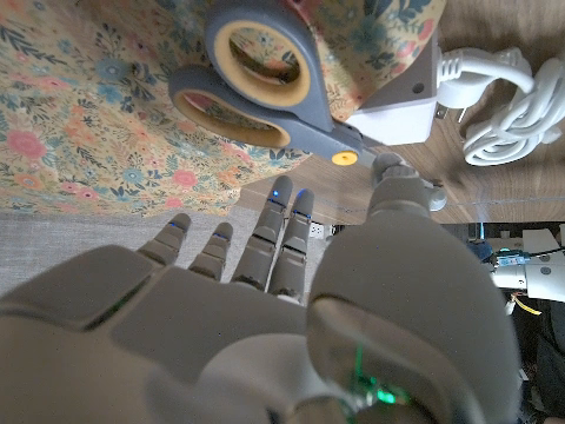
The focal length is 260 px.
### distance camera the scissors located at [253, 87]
about 12.5 cm

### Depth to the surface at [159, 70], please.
about 14.2 cm

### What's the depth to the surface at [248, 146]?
about 19.2 cm

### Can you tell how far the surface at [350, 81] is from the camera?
about 13.0 cm

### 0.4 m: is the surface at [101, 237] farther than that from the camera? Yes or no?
yes

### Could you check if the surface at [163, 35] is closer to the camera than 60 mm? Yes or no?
no

